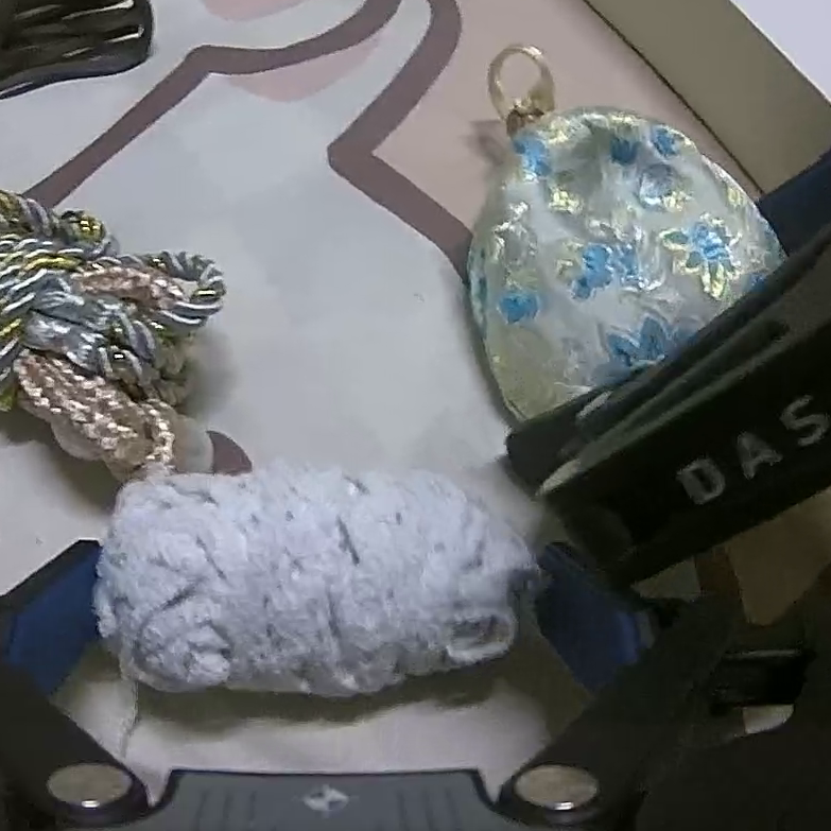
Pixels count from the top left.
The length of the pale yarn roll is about 0.075 meters.
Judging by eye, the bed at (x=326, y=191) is 0.212 meters from the camera.
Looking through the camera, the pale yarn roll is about 0.123 meters away.
